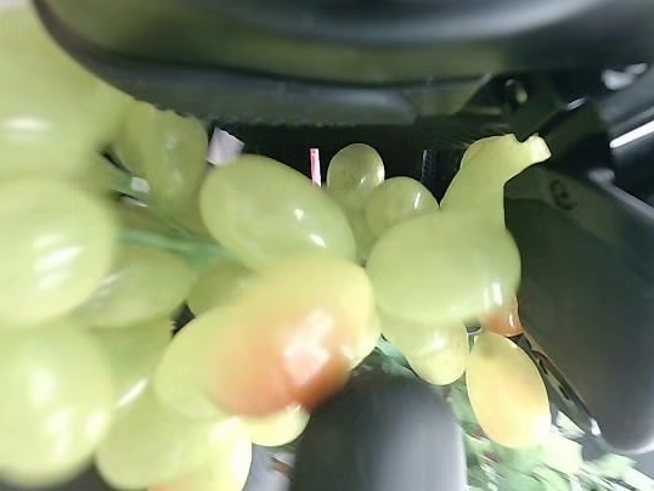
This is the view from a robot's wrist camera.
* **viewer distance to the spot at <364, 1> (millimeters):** 43
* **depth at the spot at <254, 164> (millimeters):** 73
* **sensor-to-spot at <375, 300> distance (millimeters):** 74
